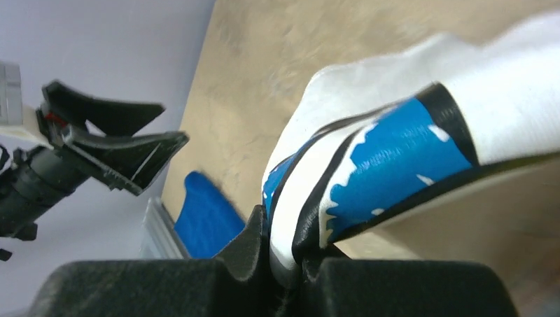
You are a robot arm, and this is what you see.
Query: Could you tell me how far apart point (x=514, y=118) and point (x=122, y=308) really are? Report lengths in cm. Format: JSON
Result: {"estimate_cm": 9.6}
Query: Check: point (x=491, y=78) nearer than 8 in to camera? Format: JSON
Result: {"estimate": true}
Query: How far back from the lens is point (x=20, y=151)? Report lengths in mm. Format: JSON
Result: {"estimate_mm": 294}
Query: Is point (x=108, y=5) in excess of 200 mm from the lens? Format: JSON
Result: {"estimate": true}
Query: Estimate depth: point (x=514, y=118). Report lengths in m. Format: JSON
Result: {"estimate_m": 0.080}
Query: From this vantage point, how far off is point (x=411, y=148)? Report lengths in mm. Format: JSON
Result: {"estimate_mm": 91}
